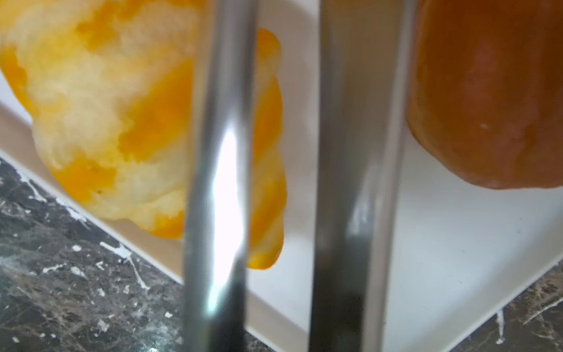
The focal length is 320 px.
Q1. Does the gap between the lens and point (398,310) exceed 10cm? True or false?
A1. true

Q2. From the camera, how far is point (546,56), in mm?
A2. 83mm

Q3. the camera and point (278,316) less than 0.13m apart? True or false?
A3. false

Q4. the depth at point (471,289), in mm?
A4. 168mm

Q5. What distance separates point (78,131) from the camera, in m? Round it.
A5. 0.08m

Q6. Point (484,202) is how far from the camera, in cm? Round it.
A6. 15cm

